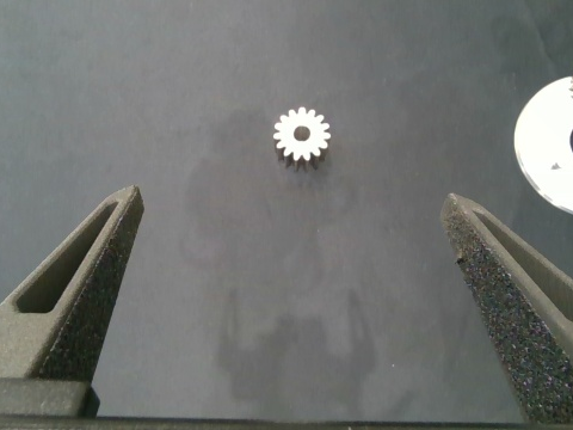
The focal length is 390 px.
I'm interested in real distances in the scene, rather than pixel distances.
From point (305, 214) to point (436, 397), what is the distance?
19.3 centimetres

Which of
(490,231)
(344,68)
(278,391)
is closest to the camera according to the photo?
(490,231)

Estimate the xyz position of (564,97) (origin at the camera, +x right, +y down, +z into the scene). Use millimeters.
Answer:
(265, -113, 387)

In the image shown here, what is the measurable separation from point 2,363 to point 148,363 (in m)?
0.307

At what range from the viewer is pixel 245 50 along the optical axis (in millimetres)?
405

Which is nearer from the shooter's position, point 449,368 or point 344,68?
point 449,368

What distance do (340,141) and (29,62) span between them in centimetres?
34.9

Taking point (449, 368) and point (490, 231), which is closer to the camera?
point (490, 231)

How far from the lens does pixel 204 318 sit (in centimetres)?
34.9

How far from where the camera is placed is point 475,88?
39.5cm

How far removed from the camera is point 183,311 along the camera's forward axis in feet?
1.148

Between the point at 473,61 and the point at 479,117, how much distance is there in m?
0.061

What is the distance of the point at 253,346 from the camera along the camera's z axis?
34.4 centimetres

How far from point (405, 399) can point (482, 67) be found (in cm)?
32.6

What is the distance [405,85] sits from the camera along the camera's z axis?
0.396m

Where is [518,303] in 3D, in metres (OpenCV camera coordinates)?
(0.052, 0.020, 0.091)

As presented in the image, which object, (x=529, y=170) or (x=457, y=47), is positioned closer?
(x=529, y=170)

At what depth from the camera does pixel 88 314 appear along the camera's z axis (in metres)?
0.081

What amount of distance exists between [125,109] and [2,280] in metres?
0.207

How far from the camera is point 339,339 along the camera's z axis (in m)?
0.345

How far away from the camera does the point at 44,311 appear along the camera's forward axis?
8.0cm

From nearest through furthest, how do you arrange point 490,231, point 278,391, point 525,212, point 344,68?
point 490,231, point 278,391, point 525,212, point 344,68

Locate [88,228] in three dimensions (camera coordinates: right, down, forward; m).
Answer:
(-0.051, 0.004, 0.097)
